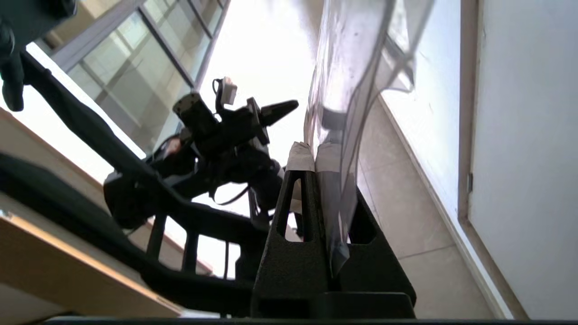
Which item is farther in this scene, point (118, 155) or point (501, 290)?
point (501, 290)

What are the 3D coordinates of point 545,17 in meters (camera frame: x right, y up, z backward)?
(0.402, 0.234, -0.463)

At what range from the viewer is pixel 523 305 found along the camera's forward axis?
0.935m

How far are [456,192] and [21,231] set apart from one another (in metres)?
1.538

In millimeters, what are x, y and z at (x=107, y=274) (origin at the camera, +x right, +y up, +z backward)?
(-705, -421, -1132)

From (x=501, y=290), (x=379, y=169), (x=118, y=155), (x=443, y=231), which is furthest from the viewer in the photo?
(x=379, y=169)

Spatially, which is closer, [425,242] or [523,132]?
[523,132]

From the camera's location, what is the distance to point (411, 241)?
142.7 centimetres

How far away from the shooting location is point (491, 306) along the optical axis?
111.4 centimetres

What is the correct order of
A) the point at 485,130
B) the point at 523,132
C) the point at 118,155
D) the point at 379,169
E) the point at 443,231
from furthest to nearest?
the point at 379,169
the point at 443,231
the point at 485,130
the point at 523,132
the point at 118,155

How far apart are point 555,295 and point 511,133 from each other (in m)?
0.415

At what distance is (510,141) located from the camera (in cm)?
68.0

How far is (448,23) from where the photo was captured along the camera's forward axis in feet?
2.376

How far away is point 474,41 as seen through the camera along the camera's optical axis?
697mm

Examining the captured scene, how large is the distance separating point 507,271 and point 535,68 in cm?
72.9

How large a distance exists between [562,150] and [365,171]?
4.254ft

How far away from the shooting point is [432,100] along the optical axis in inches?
40.73

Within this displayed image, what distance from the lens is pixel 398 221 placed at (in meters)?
1.524

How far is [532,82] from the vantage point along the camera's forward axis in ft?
1.786

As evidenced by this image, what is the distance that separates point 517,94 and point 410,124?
3.111 feet

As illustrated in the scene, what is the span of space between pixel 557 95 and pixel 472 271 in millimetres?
960

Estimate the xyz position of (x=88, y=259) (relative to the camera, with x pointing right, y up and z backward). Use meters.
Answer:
(-0.785, -0.364, -1.141)

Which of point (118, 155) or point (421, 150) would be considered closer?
point (118, 155)
